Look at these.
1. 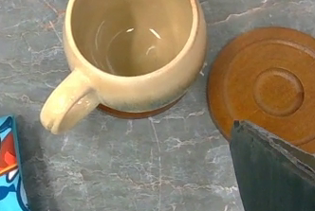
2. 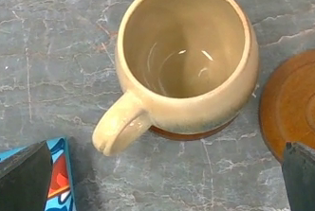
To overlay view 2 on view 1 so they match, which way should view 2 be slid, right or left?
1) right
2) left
2)
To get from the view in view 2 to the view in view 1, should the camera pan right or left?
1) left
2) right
2)
